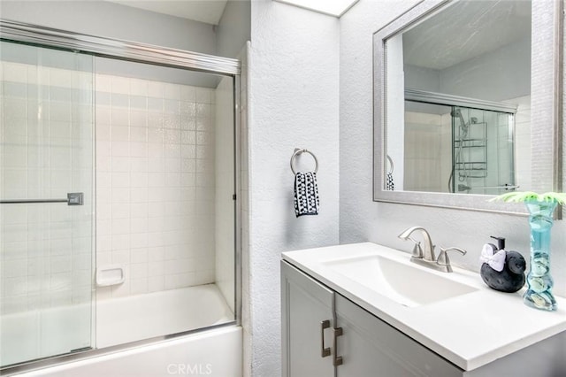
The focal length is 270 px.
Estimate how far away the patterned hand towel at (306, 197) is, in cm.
144.5
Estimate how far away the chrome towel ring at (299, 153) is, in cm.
153.1
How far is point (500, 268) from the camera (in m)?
0.753
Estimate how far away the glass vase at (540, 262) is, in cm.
66.7
